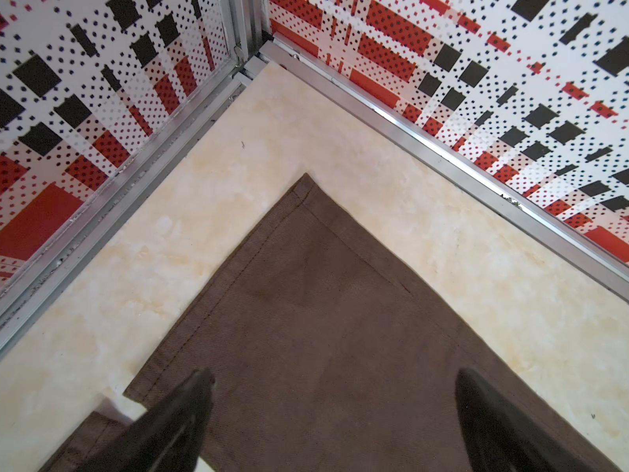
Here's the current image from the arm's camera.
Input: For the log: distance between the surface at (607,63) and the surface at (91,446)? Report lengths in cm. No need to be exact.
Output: 47 centimeters
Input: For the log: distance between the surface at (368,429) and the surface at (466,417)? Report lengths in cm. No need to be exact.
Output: 17 centimeters
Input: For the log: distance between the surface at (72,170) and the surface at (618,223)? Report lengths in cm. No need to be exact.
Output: 60 centimeters
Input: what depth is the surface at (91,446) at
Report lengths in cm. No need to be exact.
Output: 20 centimeters
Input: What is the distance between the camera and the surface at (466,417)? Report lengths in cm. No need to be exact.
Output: 8 centimeters
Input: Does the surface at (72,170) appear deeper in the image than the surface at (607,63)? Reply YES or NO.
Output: YES
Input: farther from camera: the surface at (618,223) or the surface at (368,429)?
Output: The surface at (618,223)
